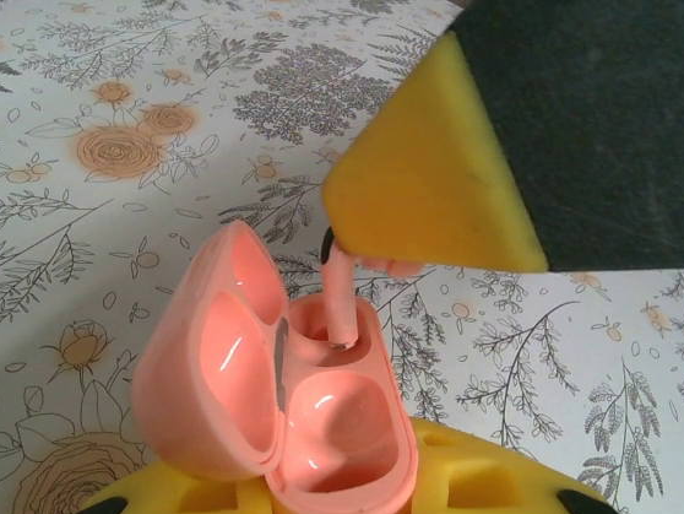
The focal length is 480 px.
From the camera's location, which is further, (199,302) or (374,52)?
(374,52)

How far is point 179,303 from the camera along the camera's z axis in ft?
0.214

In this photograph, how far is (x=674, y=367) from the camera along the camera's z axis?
0.821ft

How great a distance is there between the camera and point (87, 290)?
18.9 centimetres

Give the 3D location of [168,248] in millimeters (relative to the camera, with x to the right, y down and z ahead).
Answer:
(-79, -4, 215)

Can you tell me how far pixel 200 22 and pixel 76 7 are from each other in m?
0.086

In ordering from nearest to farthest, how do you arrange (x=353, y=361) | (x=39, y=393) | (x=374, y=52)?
(x=353, y=361) < (x=39, y=393) < (x=374, y=52)

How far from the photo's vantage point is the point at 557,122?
62mm

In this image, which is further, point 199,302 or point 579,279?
point 579,279

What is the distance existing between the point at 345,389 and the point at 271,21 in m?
0.399

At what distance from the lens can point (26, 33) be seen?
0.980ft

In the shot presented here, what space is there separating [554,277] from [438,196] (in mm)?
230

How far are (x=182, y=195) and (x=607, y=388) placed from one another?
0.228 meters

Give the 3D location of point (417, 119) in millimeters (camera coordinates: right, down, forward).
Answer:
(11, -19, 68)

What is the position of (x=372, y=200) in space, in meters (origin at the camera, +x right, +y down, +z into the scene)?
(0.005, -0.009, 0.080)

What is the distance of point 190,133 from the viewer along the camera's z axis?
275mm

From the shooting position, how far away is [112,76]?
29.3 centimetres

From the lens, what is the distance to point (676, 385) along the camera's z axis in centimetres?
24.1

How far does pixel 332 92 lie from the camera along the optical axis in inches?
13.83

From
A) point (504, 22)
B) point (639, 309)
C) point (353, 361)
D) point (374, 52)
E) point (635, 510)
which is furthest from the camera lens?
point (374, 52)

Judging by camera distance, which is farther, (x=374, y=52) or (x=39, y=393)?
(x=374, y=52)

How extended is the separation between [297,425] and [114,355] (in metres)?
0.129
